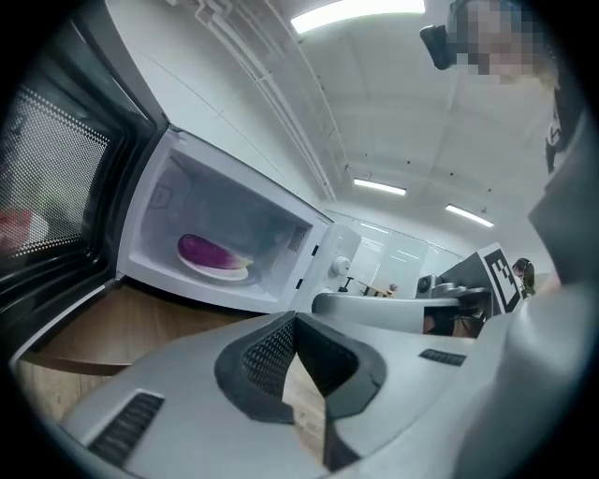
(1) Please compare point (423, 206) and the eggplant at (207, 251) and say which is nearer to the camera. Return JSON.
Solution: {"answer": "eggplant at (207, 251)"}
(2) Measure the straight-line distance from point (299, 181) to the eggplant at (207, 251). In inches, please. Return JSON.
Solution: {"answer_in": 142.4}
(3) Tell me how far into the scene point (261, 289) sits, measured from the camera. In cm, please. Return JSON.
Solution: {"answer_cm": 30.4}
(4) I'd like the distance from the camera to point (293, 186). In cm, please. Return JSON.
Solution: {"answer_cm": 336.5}
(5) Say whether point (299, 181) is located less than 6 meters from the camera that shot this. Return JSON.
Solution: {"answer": true}
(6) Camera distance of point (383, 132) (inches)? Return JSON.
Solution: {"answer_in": 89.9}
